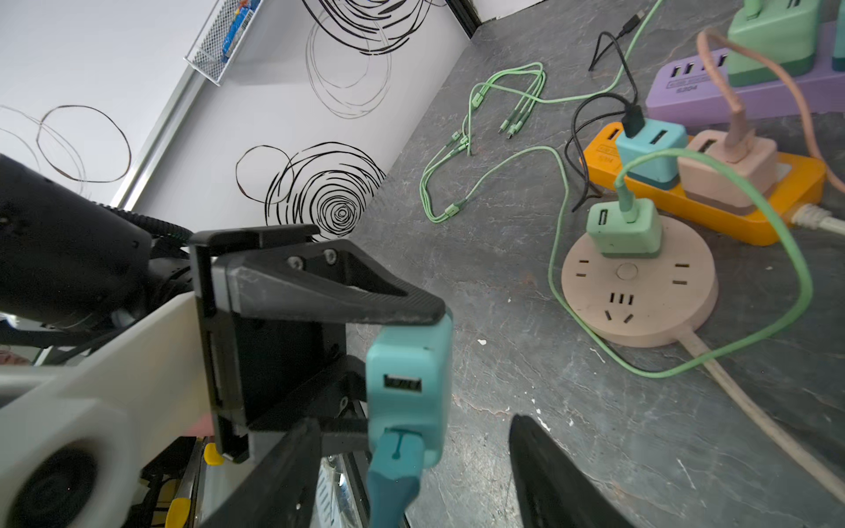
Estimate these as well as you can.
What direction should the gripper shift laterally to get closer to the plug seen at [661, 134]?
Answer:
right
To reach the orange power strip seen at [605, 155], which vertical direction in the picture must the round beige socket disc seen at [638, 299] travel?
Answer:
up
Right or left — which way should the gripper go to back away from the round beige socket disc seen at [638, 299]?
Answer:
left
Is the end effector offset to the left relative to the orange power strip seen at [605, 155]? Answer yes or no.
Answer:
yes
